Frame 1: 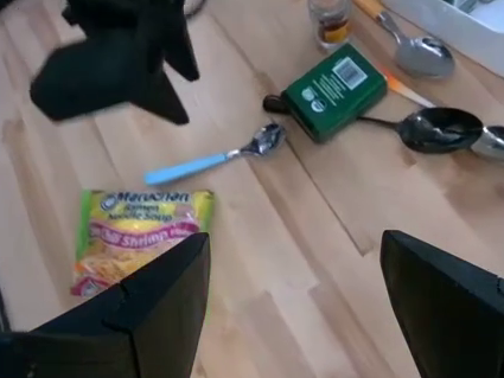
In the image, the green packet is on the right.
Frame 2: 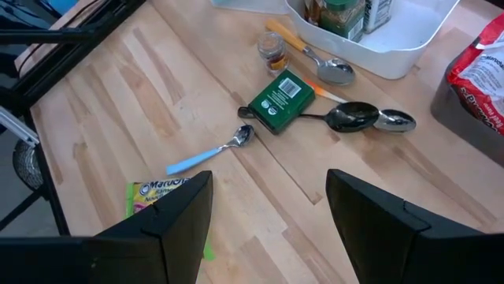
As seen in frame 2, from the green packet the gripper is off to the right.
